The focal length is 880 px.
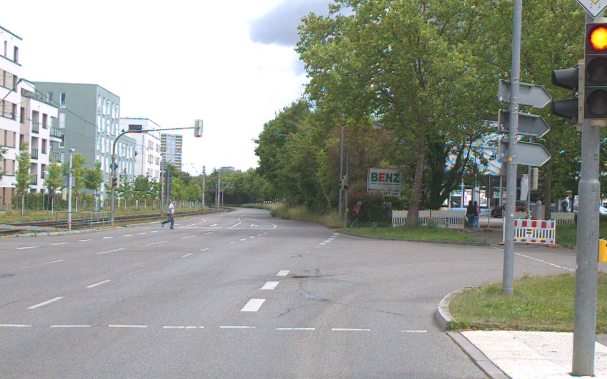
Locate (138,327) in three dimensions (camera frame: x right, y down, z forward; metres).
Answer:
(-2.03, 1.63, 10.90)

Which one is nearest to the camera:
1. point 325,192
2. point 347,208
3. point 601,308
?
point 601,308

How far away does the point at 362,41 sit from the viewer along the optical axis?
43.3 meters

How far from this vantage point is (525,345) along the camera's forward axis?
9.62 metres

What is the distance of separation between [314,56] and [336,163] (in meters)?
20.6

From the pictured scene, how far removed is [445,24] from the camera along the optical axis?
44.9m

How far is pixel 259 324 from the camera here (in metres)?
11.4

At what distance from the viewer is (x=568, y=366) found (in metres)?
8.16

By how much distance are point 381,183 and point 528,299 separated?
139 ft

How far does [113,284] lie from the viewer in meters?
16.3

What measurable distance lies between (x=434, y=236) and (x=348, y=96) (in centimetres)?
1100

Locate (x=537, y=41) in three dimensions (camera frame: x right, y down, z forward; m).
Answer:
(10.61, -6.38, 39.32)

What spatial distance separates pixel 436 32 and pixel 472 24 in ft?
16.2

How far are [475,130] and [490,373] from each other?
39.3 metres

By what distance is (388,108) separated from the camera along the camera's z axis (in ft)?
167

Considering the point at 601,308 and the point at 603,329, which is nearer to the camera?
the point at 603,329

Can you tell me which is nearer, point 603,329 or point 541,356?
point 541,356

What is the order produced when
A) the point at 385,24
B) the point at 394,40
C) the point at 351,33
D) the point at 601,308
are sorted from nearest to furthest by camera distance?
1. the point at 601,308
2. the point at 385,24
3. the point at 351,33
4. the point at 394,40

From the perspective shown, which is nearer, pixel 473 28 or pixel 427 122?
pixel 473 28

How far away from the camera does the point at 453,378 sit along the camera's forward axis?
25.7 ft

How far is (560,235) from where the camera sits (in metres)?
37.6

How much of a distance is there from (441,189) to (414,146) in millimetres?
3018

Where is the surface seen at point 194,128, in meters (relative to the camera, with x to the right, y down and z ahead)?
(-6.56, -3.55, 53.35)
